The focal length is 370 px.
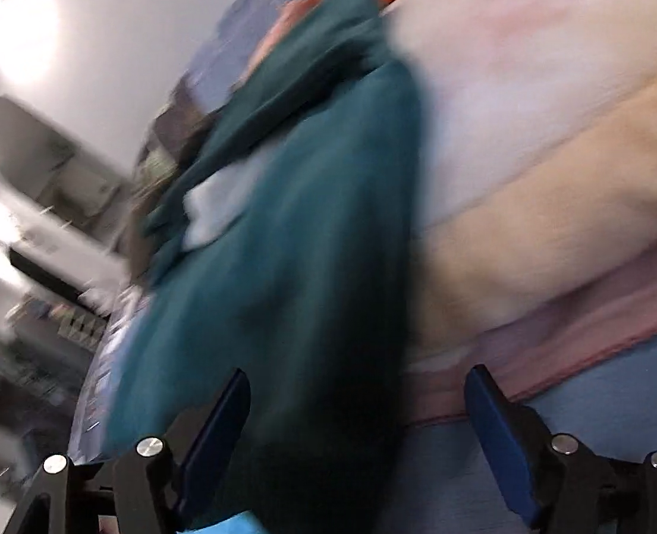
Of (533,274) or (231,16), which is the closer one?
(533,274)

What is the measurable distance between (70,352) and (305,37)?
4.711 meters

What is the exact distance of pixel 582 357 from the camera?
87 millimetres

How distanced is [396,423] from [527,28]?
0.194 meters

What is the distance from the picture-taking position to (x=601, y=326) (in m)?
0.086

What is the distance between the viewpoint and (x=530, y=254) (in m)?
0.100

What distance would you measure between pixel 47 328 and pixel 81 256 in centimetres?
145.9

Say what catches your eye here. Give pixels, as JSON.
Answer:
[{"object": "sweater", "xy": [281, 278]}]

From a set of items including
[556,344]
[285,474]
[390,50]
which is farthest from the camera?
[390,50]

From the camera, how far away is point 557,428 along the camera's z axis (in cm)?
8.5

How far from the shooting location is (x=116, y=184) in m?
3.624

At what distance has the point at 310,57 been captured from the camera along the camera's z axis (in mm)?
305

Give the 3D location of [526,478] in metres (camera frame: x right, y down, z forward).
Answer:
(0.042, 0.046, 0.061)

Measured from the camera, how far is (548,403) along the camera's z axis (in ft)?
0.298

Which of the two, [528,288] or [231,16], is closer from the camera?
[528,288]

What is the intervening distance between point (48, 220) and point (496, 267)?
375.3 centimetres

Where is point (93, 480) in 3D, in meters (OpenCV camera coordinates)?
(-0.062, 0.053, 0.067)

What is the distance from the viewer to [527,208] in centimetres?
10.5
